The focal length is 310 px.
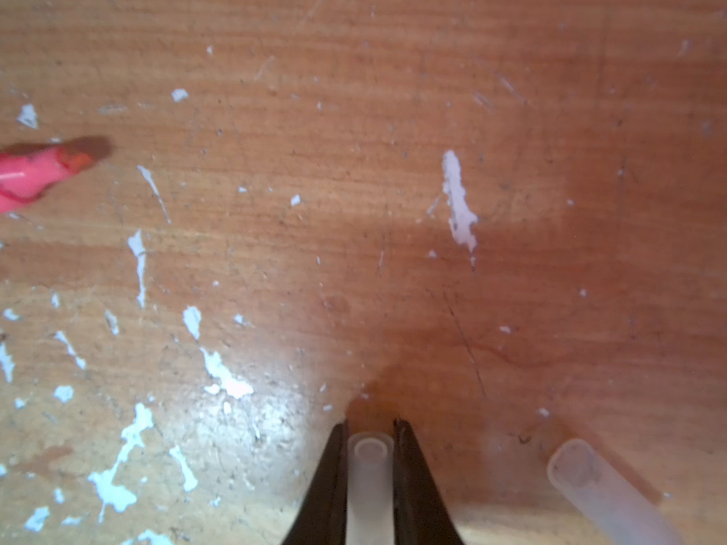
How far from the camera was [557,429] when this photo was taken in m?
0.094

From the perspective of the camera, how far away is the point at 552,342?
92 mm

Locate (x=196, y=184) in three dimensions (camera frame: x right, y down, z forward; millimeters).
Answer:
(-53, -26, 97)

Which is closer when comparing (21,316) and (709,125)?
(709,125)

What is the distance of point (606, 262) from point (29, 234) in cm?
18.3

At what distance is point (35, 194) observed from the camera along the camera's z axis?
9.7cm

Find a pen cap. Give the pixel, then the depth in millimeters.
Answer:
(369,476), 92 millimeters

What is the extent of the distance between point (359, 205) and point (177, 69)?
0.225ft

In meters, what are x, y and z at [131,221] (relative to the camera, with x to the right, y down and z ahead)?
(-0.074, -0.015, 0.099)

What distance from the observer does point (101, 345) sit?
0.341 ft

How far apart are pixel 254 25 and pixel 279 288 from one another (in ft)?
0.247

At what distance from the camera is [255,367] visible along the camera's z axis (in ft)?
0.329

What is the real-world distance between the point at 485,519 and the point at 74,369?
143mm

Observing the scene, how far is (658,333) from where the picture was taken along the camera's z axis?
0.294ft

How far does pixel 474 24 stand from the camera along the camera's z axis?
0.283ft

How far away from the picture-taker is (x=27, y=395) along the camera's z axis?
108mm
